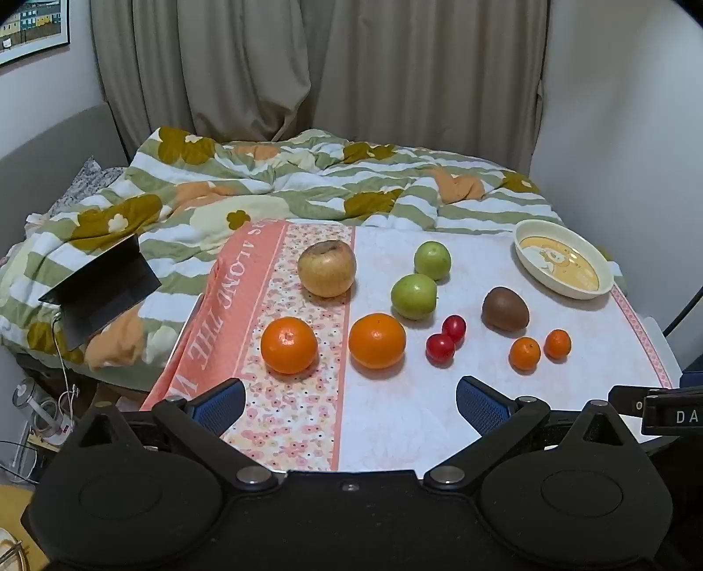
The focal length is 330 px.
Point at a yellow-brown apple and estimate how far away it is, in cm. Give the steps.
Location: (326, 268)
Edge pixels: (298, 276), (356, 263)
Apparent span = sqrt((356 - 298)^2 + (276 - 263)^2) = 59 px
Actual span ≈ 6.9 cm
Distance from the camera = focal length * actual span / apparent span = 330 * 6.9 / 59 = 38.6 cm
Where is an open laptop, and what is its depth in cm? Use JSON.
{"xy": [105, 289], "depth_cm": 66.9}
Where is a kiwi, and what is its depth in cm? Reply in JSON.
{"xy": [505, 308], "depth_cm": 36.0}
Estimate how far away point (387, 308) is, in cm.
40.0
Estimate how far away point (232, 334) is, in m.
0.362
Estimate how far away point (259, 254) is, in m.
0.461
